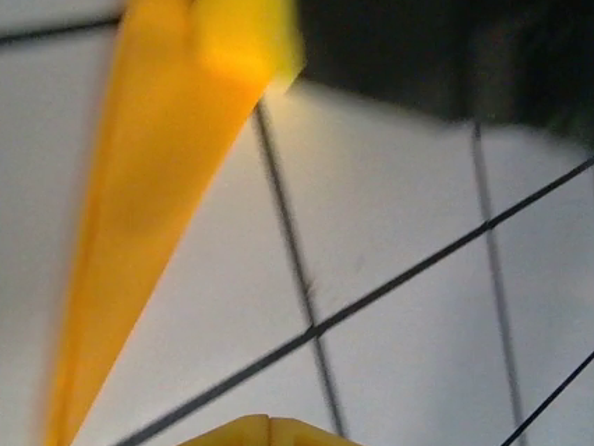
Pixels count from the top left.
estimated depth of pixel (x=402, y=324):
202 millimeters.
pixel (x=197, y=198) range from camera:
146 millimeters.
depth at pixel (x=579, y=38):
93 millimeters.
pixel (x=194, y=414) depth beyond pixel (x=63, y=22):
24 millimeters.
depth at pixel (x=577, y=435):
297 millimeters.
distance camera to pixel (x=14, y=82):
117 millimeters.
